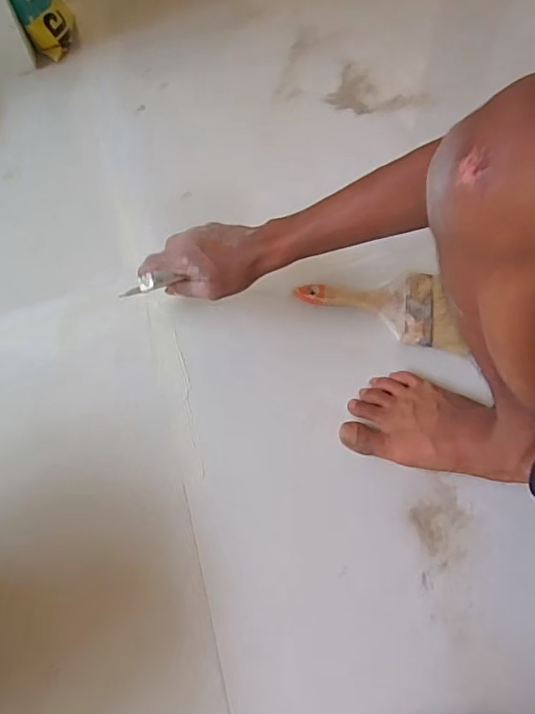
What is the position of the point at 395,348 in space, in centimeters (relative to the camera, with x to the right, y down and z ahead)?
(14.9, -1.8, 63.9)

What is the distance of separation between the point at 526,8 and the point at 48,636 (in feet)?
5.187

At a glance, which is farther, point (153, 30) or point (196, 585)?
point (153, 30)

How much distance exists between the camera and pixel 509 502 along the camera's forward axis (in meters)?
0.575

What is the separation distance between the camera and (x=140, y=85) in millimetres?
900

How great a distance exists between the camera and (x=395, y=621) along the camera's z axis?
54.9 cm

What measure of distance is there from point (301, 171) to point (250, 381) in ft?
1.149

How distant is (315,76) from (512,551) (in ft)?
2.473

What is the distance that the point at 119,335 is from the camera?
2.131 ft

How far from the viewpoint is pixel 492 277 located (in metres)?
0.282

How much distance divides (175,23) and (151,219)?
1.735 feet

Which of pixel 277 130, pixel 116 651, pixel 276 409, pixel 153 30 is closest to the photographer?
pixel 116 651

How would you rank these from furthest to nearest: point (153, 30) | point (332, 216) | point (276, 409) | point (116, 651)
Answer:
1. point (153, 30)
2. point (276, 409)
3. point (116, 651)
4. point (332, 216)

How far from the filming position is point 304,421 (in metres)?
0.621

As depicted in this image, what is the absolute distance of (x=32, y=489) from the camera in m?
0.575

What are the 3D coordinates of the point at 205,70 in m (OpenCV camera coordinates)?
(-0.112, -0.526, 0.867)

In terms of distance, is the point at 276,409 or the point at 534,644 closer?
the point at 534,644

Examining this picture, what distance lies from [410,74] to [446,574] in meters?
1.292

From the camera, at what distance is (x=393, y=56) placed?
4.278 ft

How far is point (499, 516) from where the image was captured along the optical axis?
57.3cm

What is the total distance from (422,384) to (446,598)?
0.625 ft

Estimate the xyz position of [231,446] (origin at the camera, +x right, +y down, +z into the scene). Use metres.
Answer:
(-0.040, 0.088, 0.613)

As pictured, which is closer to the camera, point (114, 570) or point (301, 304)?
point (114, 570)
